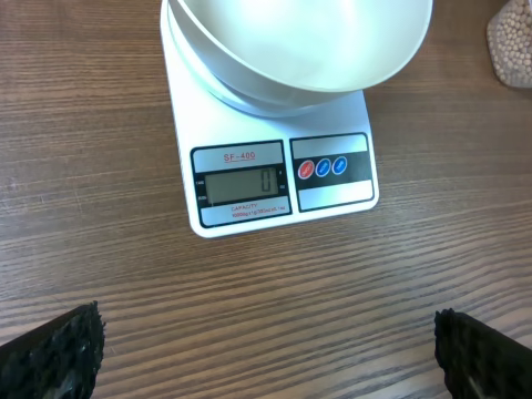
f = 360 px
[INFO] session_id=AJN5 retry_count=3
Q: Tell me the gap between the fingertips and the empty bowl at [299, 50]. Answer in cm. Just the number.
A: 22.0
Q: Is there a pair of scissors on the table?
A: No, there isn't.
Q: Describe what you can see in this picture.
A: A white digital kitchen scale sits on a brown wood-grain surface with a white bowl on top of it. Part of a container of small beige pieces shows at the upper right, and two black gripper fingers reach in from the lower corners.
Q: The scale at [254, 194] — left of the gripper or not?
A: yes
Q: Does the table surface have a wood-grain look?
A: Yes, it does.
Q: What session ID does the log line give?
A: The session ID in the log line is AJN5.
